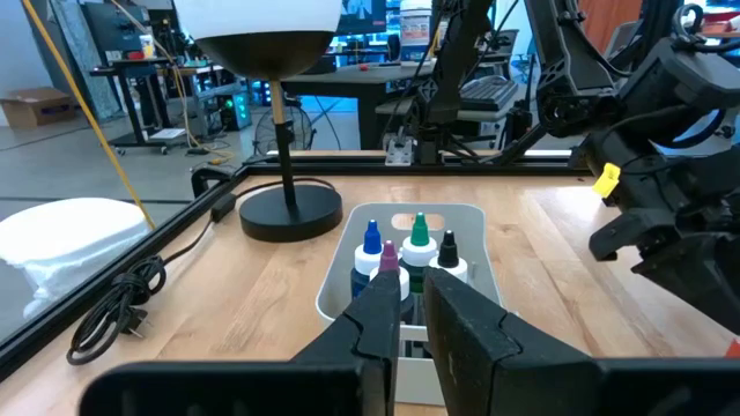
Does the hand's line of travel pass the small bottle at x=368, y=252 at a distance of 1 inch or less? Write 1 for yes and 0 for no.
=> 0
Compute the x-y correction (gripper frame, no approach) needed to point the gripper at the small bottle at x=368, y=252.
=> It's 0.6 inches to the left and 2.8 inches down in the gripper's frame.
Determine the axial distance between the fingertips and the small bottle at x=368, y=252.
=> 6.3 inches or so.
